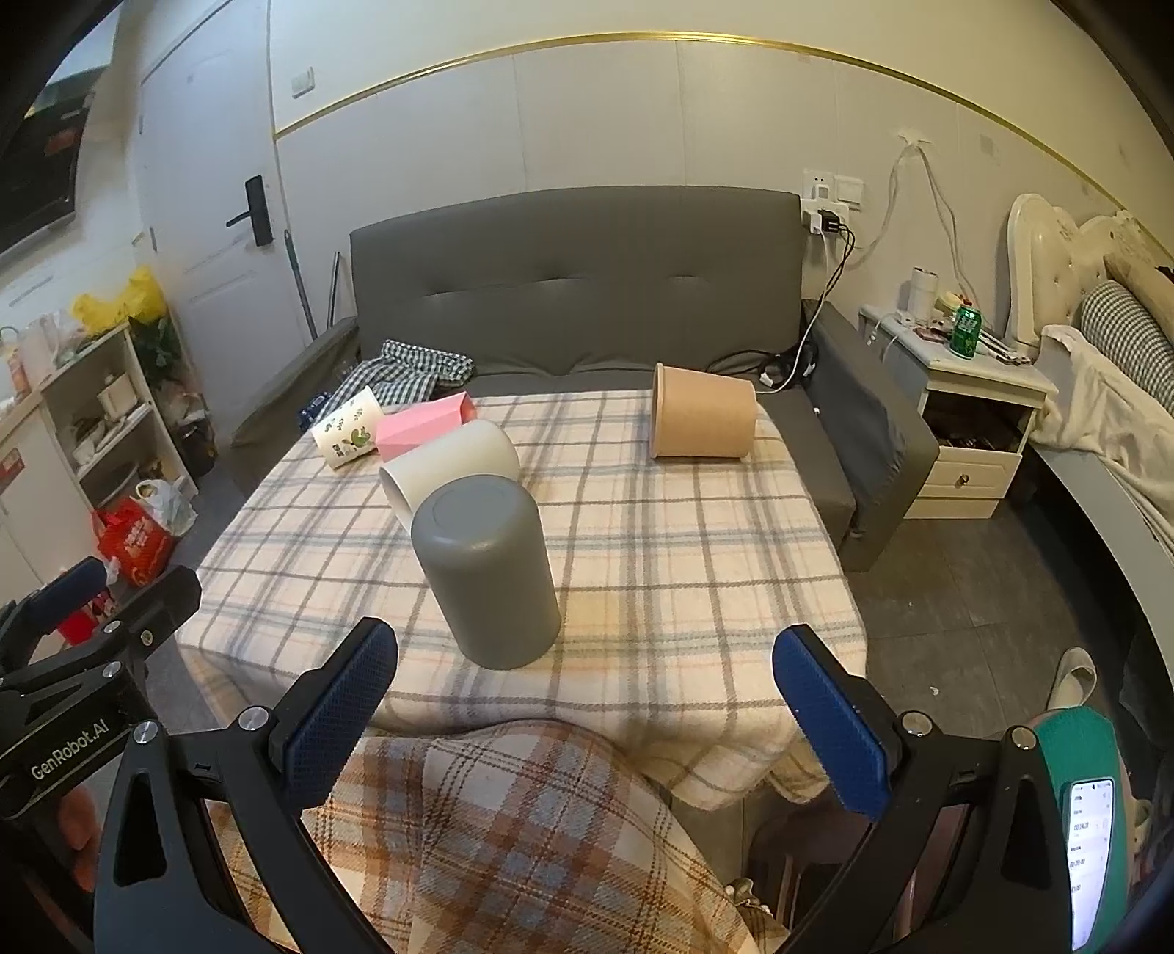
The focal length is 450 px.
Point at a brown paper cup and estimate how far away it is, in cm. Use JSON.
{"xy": [703, 415], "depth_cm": 36.7}
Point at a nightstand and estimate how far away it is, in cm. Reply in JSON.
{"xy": [963, 409], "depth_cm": 99.3}
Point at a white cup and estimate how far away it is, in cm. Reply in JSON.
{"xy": [478, 445], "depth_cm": 34.8}
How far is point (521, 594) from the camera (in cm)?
22.8
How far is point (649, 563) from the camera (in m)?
0.319
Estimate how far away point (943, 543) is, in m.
0.905
